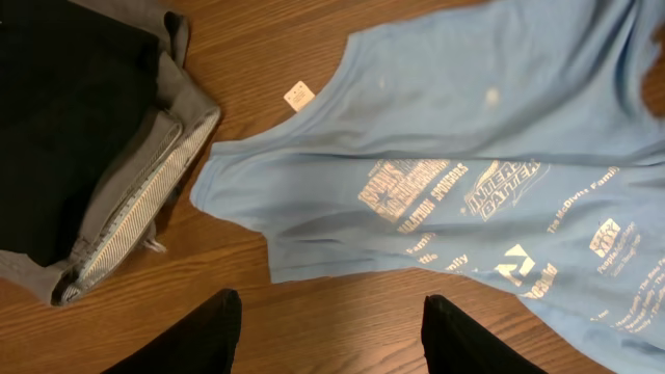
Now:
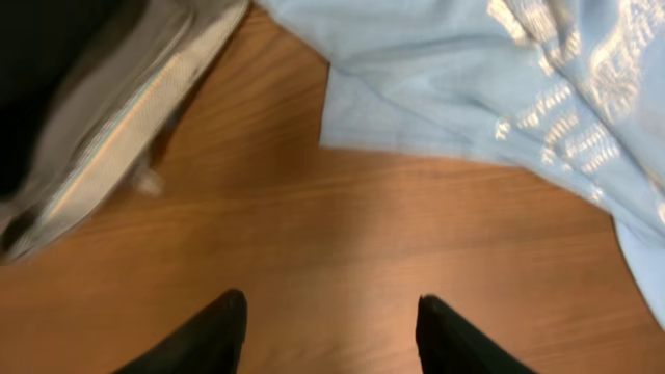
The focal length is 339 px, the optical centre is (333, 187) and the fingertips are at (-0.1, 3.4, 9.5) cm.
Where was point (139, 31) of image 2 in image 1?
[148, 140]
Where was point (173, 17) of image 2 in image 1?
[171, 128]
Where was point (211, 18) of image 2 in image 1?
[196, 124]
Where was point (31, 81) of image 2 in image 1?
[85, 177]
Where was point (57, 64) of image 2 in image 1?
[100, 166]
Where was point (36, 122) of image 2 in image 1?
[85, 203]
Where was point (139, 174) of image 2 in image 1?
[151, 235]
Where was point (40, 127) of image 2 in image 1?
[86, 207]
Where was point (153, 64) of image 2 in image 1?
[158, 159]
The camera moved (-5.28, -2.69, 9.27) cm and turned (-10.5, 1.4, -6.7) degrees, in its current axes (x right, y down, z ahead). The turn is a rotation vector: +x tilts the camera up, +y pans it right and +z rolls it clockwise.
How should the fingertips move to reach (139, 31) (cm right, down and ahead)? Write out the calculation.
In image 1: (148, 140)
Lens distortion: small
Without the rotation = (148, 140) rotated by (10.5, -1.4, 6.7) degrees = (138, 50)
Disparity in y = 50 - 31 = 19 px
Pixels from centre = 50 - 187 = -137 px
Depth = (focal length * move down - pixels from centre * move ahead) / disparity = (339 * (-2.69) - (-137) * 9.27) / 19 = (-911.91 - (-1269.99)) / 19 = 358.08 / 19 = 18.8 cm
Right of the camera: about -10.9 cm
Down from the camera: about -8.8 cm
Offset = (right, down, depth) - fingertips = (-10.9, -8.8, 18.8) - (-0.1, 3.4, 9.5) = (-10.8, -12.2, 9.3) cm
Between the fingers? no
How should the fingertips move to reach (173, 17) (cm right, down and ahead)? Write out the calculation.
In image 1: (171, 128)
Lens distortion: small
Without the rotation = (171, 128) rotated by (10.5, -1.4, 6.7) degrees = (163, 39)
Disparity in y = 39 - 17 = 22 px
Pixels from centre = 39 - 187 = -148 px
Depth = (focal length * move down - pixels from centre * move ahead) / disparity = (339 * (-2.69) - (-148) * 9.27) / 22 = (-911.91 - (-1371.96)) / 22 = 460.05 / 22 = 20.9 cm
Right of the camera: about -10.0 cm
Down from the camera: about -10.7 cm
Offset = (right, down, depth) - fingertips = (-10.0, -10.7, 20.9) - (-0.1, 3.4, 9.5) = (-9.9, -14.1, 11.4) cm
Between the fingers? no
